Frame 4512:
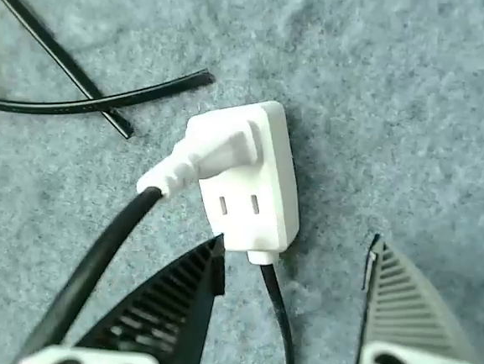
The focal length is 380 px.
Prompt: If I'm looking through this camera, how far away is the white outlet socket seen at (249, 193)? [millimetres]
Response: 129 millimeters.

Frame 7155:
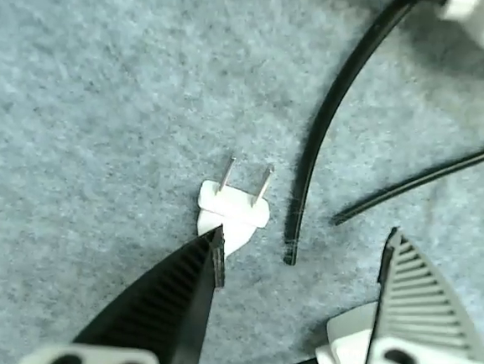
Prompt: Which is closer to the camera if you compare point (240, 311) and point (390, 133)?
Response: Point (390, 133).

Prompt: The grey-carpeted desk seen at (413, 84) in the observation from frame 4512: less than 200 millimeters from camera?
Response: Yes.

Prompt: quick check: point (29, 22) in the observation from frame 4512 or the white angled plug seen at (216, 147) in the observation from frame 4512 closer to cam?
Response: The white angled plug seen at (216, 147) in the observation from frame 4512.

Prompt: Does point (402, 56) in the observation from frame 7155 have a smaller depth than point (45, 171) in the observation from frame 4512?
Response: Yes.

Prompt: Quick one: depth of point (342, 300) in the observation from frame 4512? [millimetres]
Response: 151 millimeters.

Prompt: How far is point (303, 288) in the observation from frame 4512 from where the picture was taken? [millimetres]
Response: 153 millimeters.

